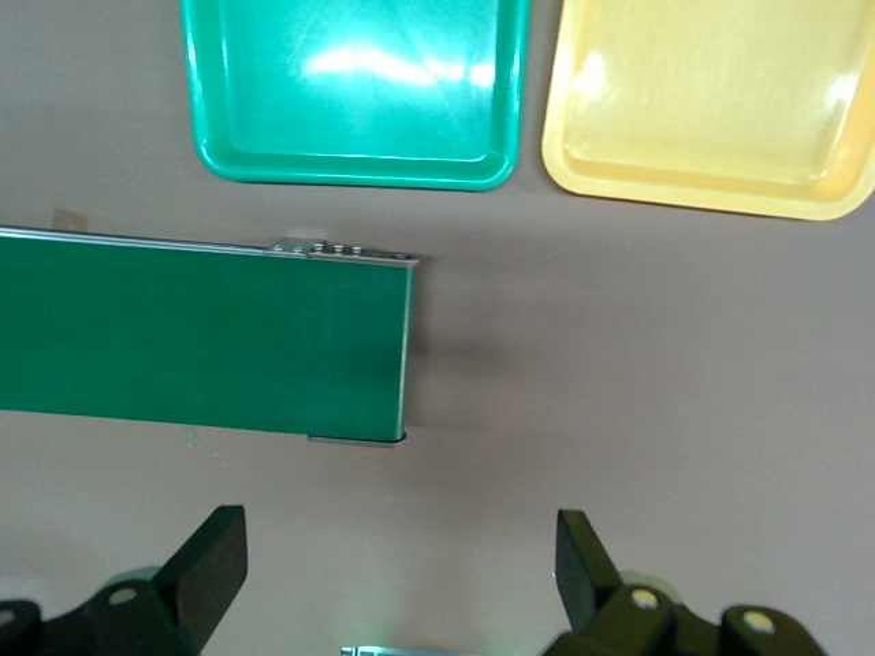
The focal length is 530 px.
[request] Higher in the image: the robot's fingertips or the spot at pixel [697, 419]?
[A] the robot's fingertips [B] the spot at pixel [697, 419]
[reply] B
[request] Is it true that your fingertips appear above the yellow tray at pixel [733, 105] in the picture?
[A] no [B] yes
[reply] A
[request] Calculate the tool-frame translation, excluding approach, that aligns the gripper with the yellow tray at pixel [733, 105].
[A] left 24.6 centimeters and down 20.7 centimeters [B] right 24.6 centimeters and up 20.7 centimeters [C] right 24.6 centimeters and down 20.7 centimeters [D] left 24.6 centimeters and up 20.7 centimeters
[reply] B
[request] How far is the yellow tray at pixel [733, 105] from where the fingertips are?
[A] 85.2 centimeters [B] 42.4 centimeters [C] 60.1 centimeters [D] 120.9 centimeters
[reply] B
